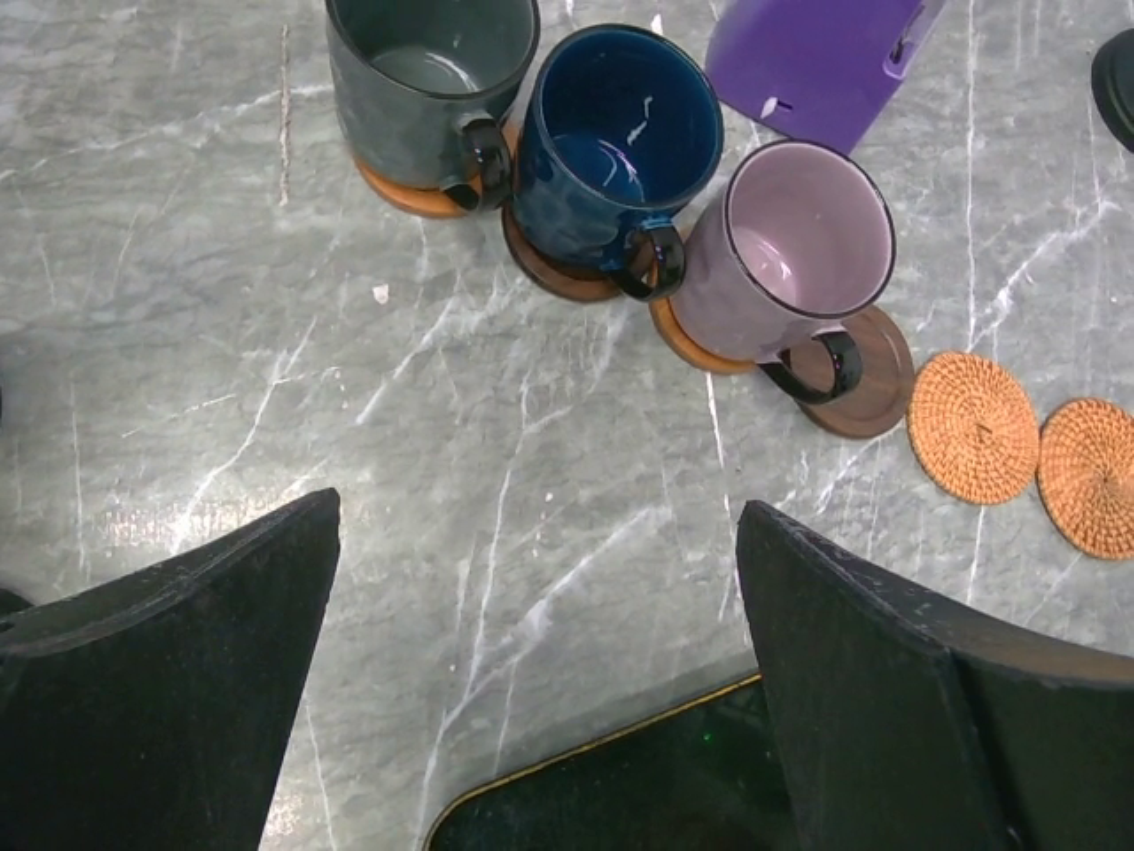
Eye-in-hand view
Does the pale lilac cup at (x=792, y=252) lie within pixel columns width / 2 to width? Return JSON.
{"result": "yes"}
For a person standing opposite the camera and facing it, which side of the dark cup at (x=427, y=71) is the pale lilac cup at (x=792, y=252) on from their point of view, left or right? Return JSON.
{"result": "left"}
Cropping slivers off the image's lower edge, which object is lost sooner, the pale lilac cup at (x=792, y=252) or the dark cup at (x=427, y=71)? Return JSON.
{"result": "the pale lilac cup"}
